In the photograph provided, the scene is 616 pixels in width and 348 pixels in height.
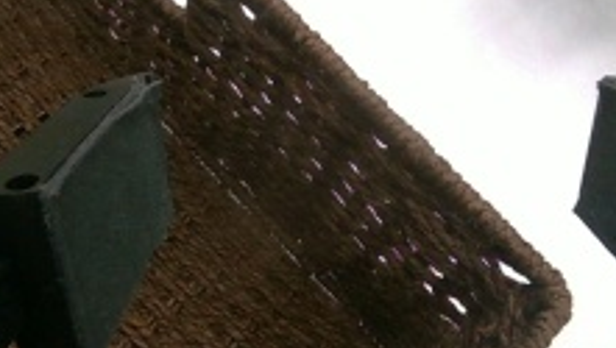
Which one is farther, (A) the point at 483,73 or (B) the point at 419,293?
(A) the point at 483,73

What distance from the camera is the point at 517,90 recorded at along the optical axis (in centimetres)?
34.0

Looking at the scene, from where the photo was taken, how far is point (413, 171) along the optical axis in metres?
0.170

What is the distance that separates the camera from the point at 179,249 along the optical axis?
25.5 centimetres

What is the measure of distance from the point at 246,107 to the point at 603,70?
0.250 metres

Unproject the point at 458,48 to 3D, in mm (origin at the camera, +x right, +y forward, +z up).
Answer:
(87, 344, 72)

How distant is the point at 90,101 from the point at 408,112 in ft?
0.771

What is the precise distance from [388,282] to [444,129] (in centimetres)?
12.6

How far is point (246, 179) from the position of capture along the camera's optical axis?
0.862 ft

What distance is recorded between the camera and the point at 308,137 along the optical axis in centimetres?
20.1

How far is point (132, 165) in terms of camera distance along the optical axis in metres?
0.098

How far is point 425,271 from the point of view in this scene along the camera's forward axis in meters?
0.193

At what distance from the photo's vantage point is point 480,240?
16.6 centimetres

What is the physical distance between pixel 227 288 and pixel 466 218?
0.122m

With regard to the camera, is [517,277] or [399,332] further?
[399,332]

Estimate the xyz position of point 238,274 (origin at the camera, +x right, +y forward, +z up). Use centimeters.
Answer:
(-2.9, 25.6, -4.2)

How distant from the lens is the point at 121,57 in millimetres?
277

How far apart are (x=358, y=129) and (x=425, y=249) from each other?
0.141 feet

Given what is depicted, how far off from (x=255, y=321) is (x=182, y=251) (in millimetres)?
42

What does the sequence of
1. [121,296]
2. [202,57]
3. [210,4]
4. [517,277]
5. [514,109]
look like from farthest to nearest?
[514,109]
[202,57]
[210,4]
[517,277]
[121,296]

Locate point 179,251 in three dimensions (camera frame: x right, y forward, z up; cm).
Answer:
(-5.3, 25.5, -3.2)

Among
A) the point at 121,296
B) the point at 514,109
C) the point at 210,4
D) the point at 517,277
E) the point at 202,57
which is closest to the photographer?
the point at 121,296

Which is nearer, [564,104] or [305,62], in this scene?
[305,62]
